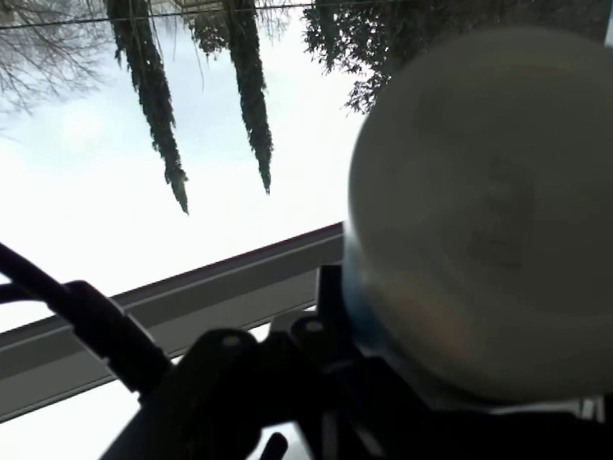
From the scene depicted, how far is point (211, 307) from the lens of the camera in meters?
0.505

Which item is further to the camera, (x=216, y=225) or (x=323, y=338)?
(x=216, y=225)

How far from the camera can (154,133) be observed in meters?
0.454

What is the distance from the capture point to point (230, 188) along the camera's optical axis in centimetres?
49.1

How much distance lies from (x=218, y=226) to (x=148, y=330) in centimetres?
11.4

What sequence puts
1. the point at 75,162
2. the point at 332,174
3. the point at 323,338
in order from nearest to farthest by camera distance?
the point at 323,338 < the point at 75,162 < the point at 332,174

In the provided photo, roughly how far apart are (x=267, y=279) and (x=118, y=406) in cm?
17.4

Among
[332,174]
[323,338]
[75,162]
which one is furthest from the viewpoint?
[332,174]

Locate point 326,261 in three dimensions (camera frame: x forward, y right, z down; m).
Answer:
(0.525, 0.021, 0.031)

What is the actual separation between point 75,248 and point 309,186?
21.6 cm

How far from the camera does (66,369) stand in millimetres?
473

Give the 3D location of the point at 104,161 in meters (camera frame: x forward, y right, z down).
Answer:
(0.447, -0.168, -0.057)

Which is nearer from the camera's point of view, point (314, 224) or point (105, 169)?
point (105, 169)

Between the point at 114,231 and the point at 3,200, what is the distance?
87 millimetres

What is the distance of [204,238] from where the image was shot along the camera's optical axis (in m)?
0.498

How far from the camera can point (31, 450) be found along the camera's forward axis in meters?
0.455

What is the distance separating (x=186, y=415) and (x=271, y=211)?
423 mm

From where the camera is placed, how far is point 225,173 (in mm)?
484

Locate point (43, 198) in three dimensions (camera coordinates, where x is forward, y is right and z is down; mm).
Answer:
(440, -215, -25)

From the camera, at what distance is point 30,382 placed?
1.529 ft

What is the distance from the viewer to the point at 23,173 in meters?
0.431

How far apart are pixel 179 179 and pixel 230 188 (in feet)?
0.152

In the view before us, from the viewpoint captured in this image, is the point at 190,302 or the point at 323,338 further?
the point at 190,302
